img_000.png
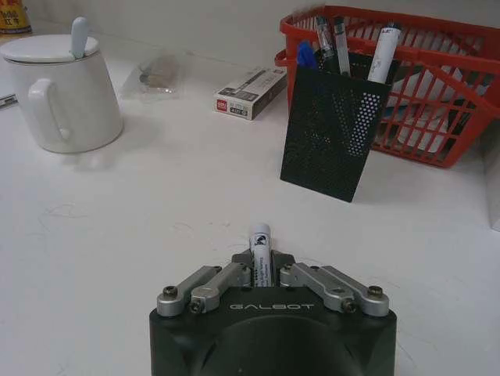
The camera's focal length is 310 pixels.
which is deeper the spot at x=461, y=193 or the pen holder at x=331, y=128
The spot at x=461, y=193.
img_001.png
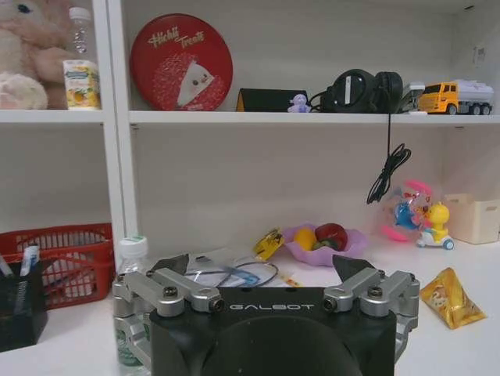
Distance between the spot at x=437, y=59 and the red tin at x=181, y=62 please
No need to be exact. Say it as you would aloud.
Eighty centimetres.
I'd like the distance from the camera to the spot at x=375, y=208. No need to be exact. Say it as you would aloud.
Ninety-four centimetres.
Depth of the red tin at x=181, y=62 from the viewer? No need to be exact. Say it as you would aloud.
Sixty-four centimetres.
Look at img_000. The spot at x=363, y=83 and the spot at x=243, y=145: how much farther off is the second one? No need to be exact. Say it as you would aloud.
Thirteen centimetres.
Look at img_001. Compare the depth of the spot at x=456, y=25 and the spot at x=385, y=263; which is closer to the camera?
The spot at x=385, y=263.
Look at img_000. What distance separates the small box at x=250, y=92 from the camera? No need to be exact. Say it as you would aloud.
Forty-one centimetres.
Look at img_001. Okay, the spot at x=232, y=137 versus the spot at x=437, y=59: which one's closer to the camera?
The spot at x=232, y=137.
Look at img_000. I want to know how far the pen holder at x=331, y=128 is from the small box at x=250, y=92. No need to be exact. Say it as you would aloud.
Nineteen centimetres.
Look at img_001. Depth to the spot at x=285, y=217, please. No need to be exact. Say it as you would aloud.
Eighty-five centimetres.
